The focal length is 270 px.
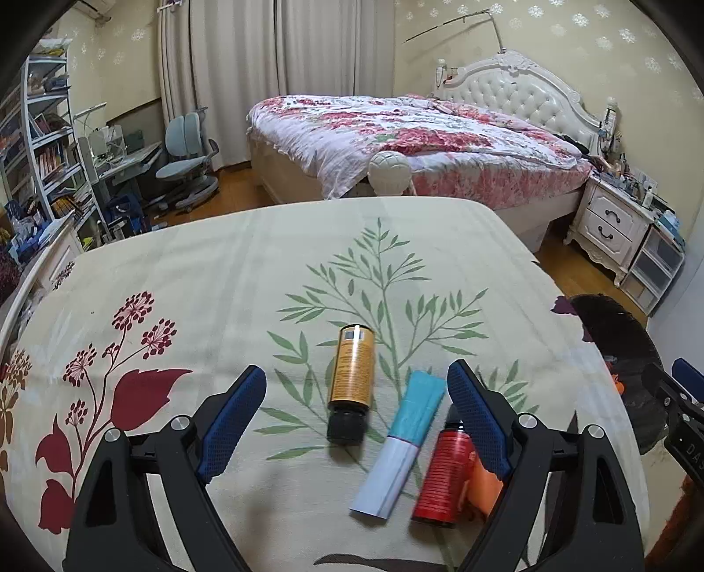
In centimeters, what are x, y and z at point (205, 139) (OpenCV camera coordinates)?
(-131.2, -138.3, 182.6)

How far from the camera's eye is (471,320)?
20.1cm

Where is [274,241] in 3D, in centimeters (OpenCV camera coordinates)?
(-8.5, -5.8, 27.9)

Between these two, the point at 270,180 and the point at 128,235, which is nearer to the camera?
the point at 128,235

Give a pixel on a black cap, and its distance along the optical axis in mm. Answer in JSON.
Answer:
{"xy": [347, 427], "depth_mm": 129}

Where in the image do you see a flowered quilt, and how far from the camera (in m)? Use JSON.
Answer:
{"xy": [418, 141], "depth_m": 0.595}

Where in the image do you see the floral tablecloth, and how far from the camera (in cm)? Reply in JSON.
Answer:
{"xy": [219, 273], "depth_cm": 24.5}

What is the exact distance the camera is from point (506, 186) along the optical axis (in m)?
0.779

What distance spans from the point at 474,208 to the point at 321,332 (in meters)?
0.298

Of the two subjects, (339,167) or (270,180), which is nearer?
(339,167)

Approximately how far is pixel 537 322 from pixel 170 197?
2.673 meters

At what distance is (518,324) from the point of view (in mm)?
198

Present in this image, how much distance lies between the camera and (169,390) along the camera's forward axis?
0.501ft

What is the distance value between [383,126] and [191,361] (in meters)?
0.806

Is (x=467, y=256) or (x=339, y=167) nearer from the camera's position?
(x=467, y=256)

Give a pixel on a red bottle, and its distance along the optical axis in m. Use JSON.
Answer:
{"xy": [445, 474], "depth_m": 0.104}

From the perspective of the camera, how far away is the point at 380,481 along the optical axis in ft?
0.365

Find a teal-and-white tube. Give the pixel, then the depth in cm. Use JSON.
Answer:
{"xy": [403, 445], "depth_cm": 12.6}

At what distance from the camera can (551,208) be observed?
3.561 ft

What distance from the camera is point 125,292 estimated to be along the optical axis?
0.748 feet

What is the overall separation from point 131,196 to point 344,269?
6.600 ft

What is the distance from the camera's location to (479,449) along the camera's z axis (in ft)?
0.245
